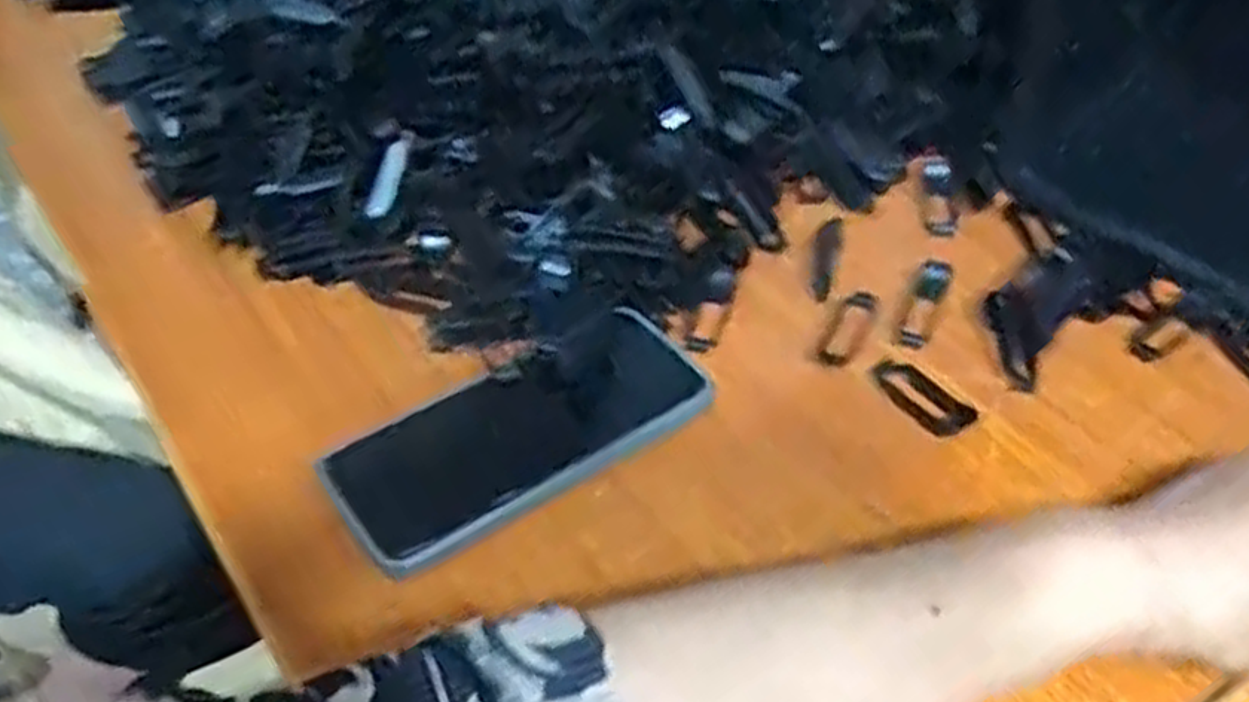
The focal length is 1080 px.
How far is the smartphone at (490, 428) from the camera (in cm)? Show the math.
Edge pixels: (348, 529), (692, 359)
Actual size across the view ≈ 16.5 cm
Size in pixels = √((692 − 348)² + (529 − 359)²) = 384 px
Depth = focal length × actual size ÷ size in pixels = 1080 × 16.5 ÷ 384 = 46.4 cm
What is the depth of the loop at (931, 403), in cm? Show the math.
Edge pixels: (873, 366), (966, 430)
Actual size across the view ≈ 5.0 cm
Size in pixels = √((966 − 873)² + (430 − 366)²) = 113 px
Depth = focal length × actual size ÷ size in pixels = 1080 × 5.0 ÷ 113 = 47.8 cm
